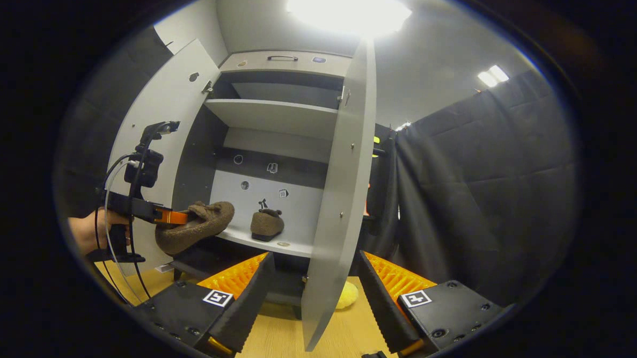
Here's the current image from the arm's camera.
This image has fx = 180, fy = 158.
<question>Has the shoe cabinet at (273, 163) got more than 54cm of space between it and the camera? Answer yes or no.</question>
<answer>yes</answer>
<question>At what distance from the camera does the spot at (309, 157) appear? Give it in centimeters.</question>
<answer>74.2cm</answer>
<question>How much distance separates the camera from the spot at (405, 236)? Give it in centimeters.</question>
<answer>103.4cm</answer>
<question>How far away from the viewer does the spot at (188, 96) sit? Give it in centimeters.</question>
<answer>36.3cm</answer>
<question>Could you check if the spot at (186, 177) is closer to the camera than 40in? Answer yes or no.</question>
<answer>yes</answer>
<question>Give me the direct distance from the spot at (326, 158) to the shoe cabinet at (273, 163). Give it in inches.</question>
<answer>9.1in</answer>
